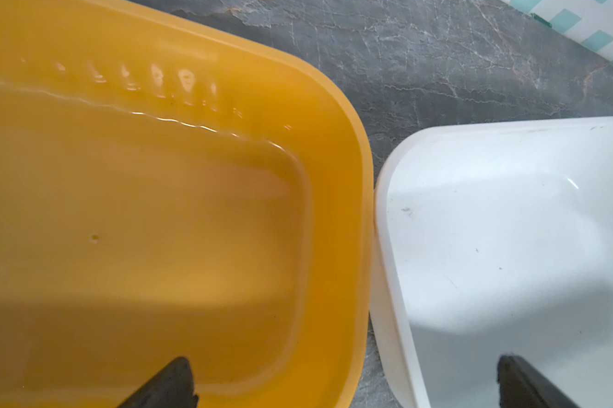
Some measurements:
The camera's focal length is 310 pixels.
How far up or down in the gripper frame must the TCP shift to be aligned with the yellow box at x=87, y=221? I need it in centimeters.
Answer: Up: 1.1 cm.
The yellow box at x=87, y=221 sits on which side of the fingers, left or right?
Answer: Left.
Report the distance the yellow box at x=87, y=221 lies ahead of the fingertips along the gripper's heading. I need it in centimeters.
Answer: 7.1 cm.
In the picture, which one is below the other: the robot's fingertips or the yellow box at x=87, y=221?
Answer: The robot's fingertips.
